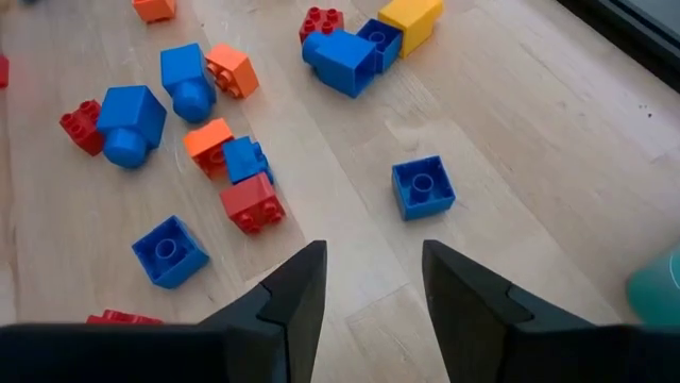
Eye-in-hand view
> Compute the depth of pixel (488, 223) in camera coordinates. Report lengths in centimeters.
approximately 22.6 centimeters
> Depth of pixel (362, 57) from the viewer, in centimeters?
approximately 25.7 centimeters
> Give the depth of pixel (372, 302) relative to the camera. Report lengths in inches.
approximately 8.3 inches
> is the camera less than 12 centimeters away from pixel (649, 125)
no
